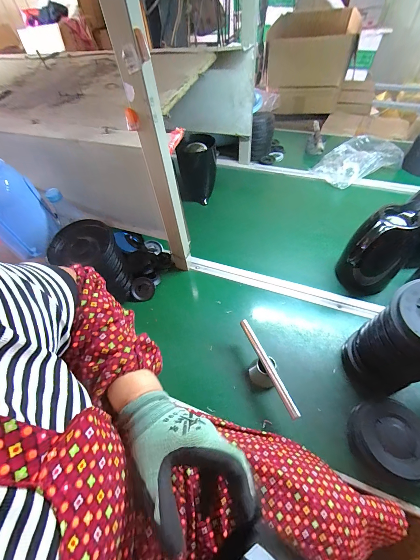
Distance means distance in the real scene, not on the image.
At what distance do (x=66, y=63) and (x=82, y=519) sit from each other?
118.9cm

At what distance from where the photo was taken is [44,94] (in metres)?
0.699

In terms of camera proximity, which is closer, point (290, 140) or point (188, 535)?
point (188, 535)

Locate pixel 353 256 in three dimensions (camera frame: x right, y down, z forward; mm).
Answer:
(308, -50, 538)

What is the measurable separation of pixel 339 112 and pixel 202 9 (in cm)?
92.8

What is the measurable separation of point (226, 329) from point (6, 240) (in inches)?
20.62

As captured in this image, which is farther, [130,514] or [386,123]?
[386,123]

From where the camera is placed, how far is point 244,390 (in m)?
0.521

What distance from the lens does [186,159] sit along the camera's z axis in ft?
2.572

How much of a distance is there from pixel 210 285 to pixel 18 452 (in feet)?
1.747

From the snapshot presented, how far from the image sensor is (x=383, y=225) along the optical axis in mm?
498

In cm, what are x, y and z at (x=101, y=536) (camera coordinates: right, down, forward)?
(-8.5, 20.3, 19.8)

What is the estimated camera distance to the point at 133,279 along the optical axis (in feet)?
2.197

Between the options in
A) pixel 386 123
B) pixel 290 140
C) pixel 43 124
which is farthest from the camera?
pixel 386 123

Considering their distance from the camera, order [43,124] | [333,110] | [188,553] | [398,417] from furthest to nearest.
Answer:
[333,110] > [43,124] > [398,417] > [188,553]

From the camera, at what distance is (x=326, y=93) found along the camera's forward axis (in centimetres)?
142.2

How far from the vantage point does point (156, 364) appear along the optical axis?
0.348 meters

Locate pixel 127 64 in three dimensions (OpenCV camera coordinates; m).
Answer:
(-0.115, -0.301, 0.350)

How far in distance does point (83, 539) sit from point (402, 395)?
0.563 metres

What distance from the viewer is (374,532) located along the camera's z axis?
0.349 metres

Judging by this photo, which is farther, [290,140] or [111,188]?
[290,140]

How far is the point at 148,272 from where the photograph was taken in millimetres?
678

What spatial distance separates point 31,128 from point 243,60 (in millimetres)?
629
